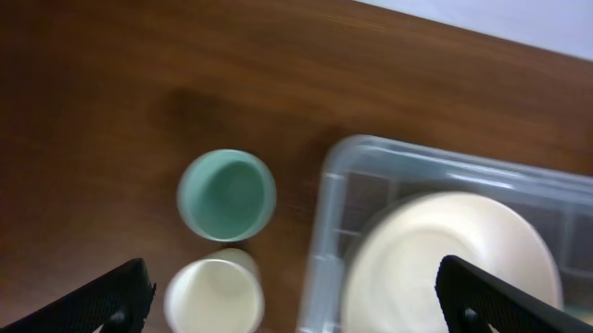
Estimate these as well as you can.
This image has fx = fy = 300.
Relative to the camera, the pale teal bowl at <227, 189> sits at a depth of 336mm.
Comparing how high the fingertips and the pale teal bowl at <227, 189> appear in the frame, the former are lower.
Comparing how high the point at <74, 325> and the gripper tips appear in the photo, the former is lower.
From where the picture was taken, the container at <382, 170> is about 343mm away.
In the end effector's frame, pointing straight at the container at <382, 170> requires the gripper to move down.
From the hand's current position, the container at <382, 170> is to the right.
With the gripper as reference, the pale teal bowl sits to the left.
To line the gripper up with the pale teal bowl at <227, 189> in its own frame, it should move 78mm to the left and 98mm down.
